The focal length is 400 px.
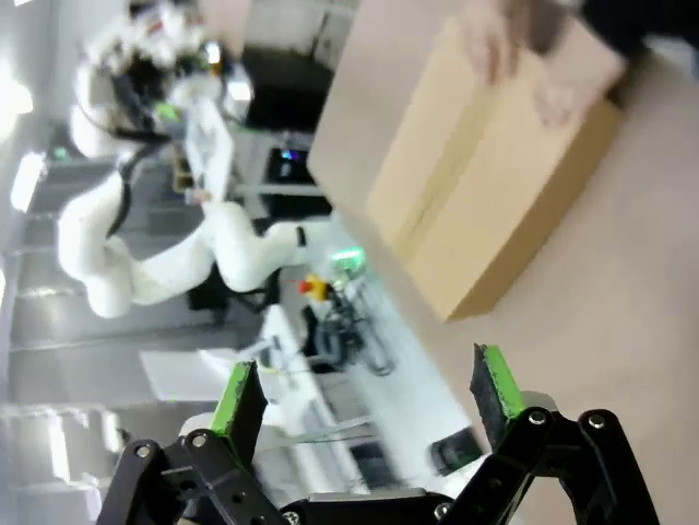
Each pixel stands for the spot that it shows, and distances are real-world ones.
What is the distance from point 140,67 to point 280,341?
101.1cm

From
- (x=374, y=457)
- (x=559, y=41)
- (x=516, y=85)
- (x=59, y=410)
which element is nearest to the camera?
(x=559, y=41)

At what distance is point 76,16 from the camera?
12.459 ft

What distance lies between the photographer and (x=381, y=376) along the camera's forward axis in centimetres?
106.1

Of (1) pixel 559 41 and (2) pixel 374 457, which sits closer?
(1) pixel 559 41

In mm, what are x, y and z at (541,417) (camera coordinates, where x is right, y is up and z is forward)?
(51, -38, 92)

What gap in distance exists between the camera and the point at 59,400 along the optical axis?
2736mm

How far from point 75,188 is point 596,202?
5.753 m

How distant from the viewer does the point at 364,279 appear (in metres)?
1.094

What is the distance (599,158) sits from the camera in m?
0.403

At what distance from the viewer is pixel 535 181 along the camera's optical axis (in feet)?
1.282

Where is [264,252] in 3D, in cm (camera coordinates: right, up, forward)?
(-20.1, 4.8, 93.0)

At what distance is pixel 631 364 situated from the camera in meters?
0.395

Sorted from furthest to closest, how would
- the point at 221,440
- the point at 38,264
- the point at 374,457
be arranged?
the point at 38,264 > the point at 374,457 > the point at 221,440

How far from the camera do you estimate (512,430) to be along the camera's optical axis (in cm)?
9.0

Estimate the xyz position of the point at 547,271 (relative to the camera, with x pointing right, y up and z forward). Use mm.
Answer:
(270, 1, 499)

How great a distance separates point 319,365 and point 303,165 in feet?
4.343

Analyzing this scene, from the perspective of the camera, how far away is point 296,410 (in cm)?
125.2

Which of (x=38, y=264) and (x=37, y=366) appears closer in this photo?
(x=37, y=366)

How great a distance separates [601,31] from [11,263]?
4.655 metres

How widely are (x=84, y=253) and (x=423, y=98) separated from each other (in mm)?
691

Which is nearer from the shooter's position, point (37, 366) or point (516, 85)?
point (516, 85)

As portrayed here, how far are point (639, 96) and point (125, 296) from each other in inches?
39.47
